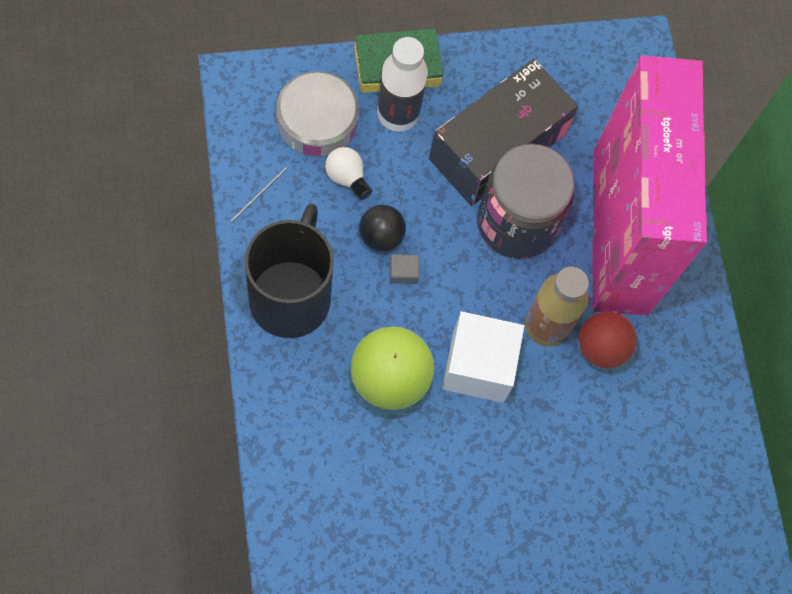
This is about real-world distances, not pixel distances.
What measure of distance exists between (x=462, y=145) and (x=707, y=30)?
44.72 inches

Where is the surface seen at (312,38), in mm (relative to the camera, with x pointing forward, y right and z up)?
(2251, -142, 438)

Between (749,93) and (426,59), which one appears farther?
(749,93)

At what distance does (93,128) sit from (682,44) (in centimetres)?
101.1

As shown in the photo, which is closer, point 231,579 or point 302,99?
point 302,99

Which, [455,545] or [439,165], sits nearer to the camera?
[455,545]

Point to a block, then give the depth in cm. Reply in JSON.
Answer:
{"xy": [483, 356], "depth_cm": 126.3}

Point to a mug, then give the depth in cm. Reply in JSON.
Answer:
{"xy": [290, 274], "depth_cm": 133.8}

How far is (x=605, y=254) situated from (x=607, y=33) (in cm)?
29.2

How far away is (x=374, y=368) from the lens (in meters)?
1.245

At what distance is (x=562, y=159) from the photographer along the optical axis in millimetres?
1287

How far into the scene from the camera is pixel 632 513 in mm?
1288

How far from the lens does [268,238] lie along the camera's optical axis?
1263 mm

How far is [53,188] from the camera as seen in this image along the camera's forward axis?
2129 millimetres

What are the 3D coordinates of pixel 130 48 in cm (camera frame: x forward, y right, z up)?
(222.1, -44.4, 41.6)

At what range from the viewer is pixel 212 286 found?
2.094 m

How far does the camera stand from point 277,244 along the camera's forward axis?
1288 millimetres

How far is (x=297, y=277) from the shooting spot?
4.389 ft

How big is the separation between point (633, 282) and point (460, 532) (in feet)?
0.949
